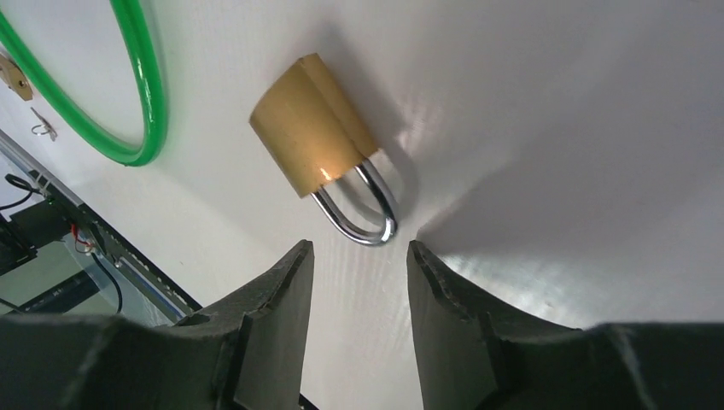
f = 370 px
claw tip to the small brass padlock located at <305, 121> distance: 5.4 centimetres
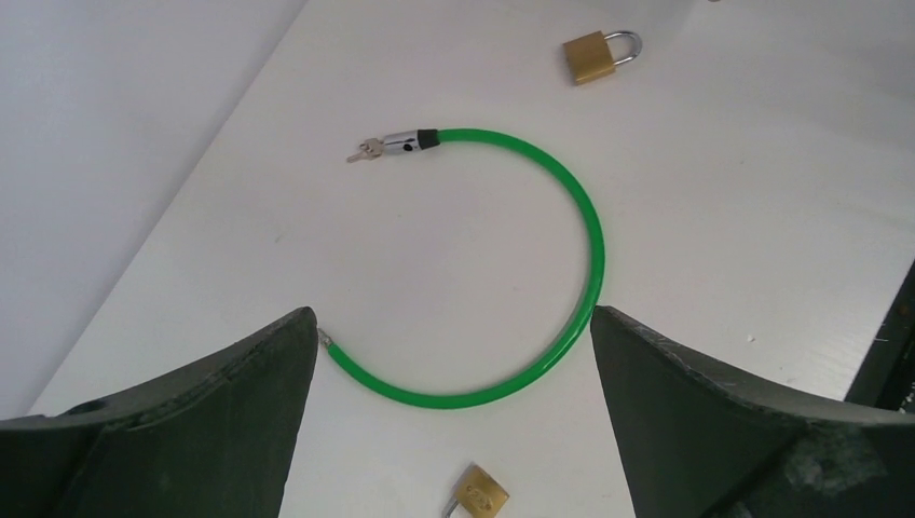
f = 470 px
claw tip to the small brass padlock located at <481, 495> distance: 29.3 centimetres
